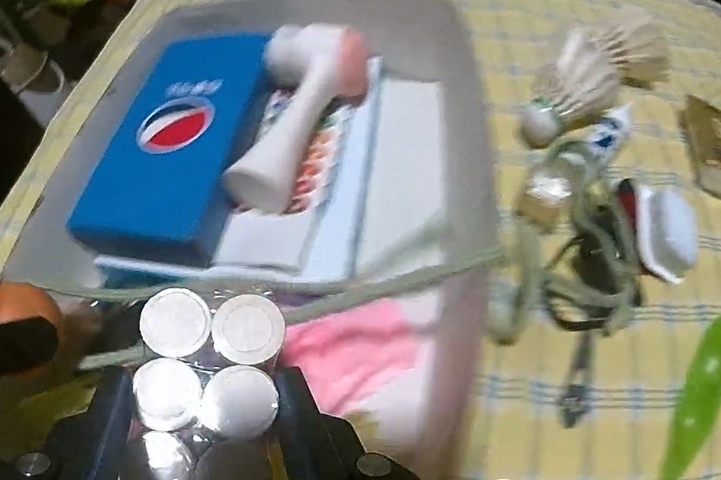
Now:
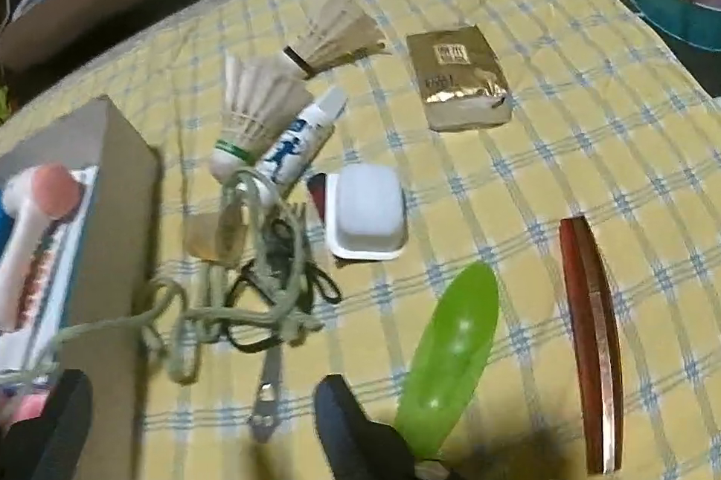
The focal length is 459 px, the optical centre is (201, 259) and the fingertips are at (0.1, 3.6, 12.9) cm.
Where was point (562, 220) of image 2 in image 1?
out of view
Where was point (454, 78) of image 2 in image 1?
out of view
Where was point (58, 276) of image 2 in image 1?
[345, 165]
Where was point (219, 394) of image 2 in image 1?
[531, 365]
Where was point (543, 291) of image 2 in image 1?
out of view
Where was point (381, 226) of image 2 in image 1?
[686, 253]
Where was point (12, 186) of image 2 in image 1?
[290, 35]
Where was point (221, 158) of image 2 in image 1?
[541, 117]
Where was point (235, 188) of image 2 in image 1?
[563, 155]
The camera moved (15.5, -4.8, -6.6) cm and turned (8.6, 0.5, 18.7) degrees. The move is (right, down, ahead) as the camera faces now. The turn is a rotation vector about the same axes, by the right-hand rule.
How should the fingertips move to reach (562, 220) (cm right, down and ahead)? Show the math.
Match in image 1: out of view, so can't triangulate
Depth ≈ 16.7 cm
Right of the camera ≈ 17.1 cm
Down from the camera ≈ -1.9 cm
Offset = (right, down, depth) − fingertips = (17.1, -1.9, 16.7) − (0.1, 3.6, 12.9) = (17.0, -5.5, 3.8) cm
Would closing now pinch that exact spot? no
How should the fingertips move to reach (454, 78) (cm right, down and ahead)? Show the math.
Match in image 1: out of view, so can't triangulate
Depth ≈ 21.6 cm
Right of the camera ≈ 14.3 cm
Down from the camera ≈ -10.3 cm
Offset = (right, down, depth) − fingertips = (14.3, -10.3, 21.6) − (0.1, 3.6, 12.9) = (14.2, -13.9, 8.7) cm
Would closing now pinch that exact spot? no
